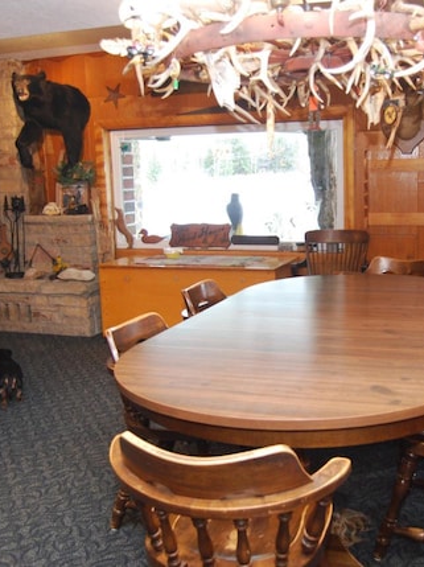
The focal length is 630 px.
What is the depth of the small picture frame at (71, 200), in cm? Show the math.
Edges: (57, 198), (90, 198)
True span ≈ 30.0 cm
Apparent span = 90 − 57 = 33 px
Depth = focal length × true span ÷ apparent span = 630 × 30.0 ÷ 33 = 572.7 cm
